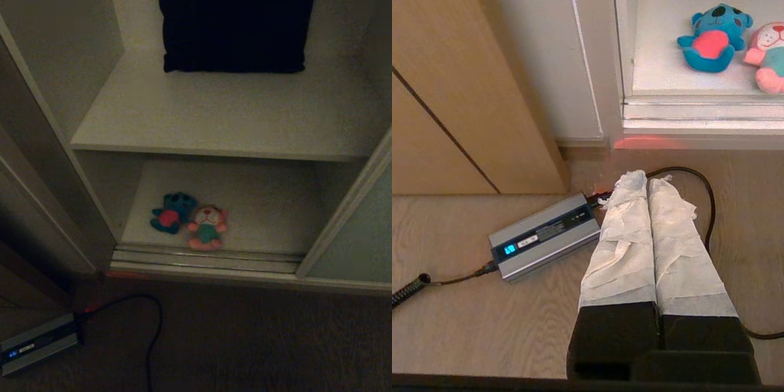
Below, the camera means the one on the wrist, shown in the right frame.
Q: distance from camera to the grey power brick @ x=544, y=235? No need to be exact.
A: Its depth is about 0.73m.
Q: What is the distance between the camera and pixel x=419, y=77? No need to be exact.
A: It's 0.50m away.
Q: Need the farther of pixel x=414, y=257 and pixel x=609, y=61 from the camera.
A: Pixel x=414, y=257 is the more distant one.
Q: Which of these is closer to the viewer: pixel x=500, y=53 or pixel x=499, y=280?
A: Pretty sure it's pixel x=500, y=53.
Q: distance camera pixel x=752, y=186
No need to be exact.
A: 0.76m or so.
